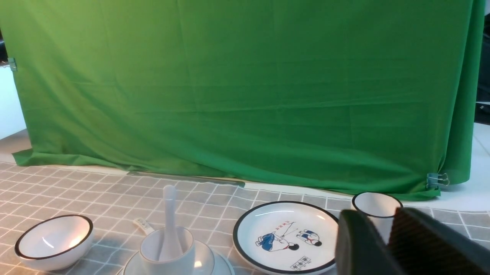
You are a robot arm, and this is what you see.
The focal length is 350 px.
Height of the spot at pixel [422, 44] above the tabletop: 11.7 in
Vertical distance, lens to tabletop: 15.8 in
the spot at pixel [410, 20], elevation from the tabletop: 13.3 in
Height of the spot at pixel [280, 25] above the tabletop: 13.1 in
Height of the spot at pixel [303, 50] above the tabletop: 11.3 in
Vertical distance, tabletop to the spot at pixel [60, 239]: 1.1 in
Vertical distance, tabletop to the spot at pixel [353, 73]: 9.7 in
